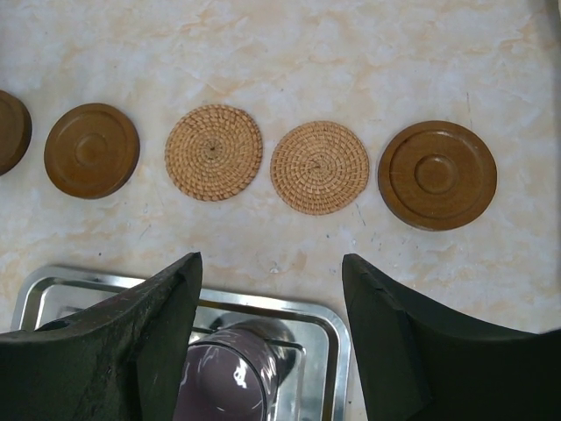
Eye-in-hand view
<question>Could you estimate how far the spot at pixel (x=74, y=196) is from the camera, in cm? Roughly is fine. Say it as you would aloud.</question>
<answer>thirty-seven centimetres</answer>
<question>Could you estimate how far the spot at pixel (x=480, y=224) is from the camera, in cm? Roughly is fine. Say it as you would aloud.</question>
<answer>thirty-three centimetres</answer>
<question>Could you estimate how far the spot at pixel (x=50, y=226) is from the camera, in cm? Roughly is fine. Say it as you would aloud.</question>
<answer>thirty-eight centimetres</answer>
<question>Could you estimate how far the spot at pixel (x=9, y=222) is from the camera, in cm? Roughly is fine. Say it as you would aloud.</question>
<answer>thirty-nine centimetres</answer>
